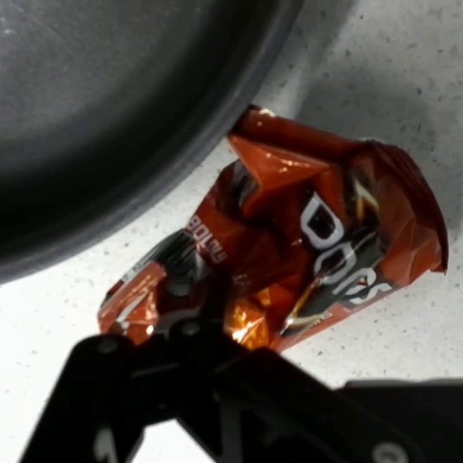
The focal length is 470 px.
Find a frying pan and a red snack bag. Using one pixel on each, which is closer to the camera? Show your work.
Frying pan: at (49, 105), depth ≈ 17.1 cm
Red snack bag: at (315, 227), depth ≈ 14.7 cm
Compare the depths: 14.7 < 17.1
Closer to the camera: red snack bag
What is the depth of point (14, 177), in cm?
17.5
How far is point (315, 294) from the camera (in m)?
0.149
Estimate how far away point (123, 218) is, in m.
0.132
